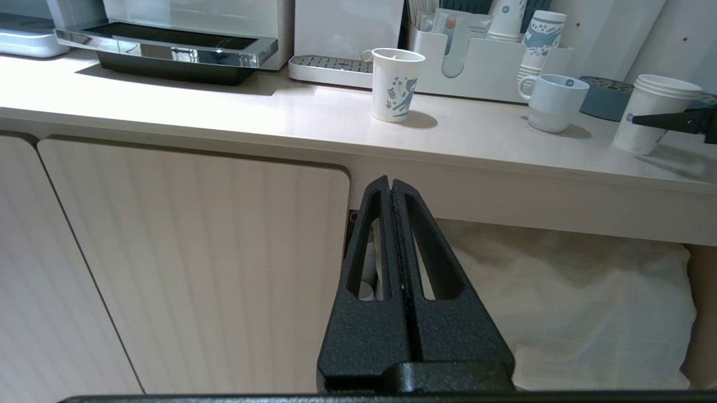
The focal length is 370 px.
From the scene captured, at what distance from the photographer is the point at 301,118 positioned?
509mm

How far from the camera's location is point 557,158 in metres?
0.498

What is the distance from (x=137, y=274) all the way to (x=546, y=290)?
762 millimetres

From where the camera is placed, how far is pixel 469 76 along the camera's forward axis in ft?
2.125

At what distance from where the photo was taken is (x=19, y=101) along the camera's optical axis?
1.502 ft

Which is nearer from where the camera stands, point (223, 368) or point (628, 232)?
point (628, 232)

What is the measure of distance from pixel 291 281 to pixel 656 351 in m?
0.802

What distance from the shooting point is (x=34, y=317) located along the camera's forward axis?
0.663 m

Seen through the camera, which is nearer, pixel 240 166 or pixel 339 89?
pixel 240 166

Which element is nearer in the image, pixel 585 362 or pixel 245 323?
pixel 245 323

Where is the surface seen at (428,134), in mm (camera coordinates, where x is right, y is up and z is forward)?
(98, 97, 513)

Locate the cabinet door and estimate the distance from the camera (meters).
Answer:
(190, 263), 0.571 meters

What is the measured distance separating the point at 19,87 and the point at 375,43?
0.543 m

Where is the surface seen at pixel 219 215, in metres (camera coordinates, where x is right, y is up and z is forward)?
(-0.196, -0.017, 0.517)

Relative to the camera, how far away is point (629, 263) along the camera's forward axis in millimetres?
761

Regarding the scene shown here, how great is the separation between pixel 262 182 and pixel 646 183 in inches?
20.15

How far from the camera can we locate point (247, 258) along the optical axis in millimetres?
563

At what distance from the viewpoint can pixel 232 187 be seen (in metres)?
0.491
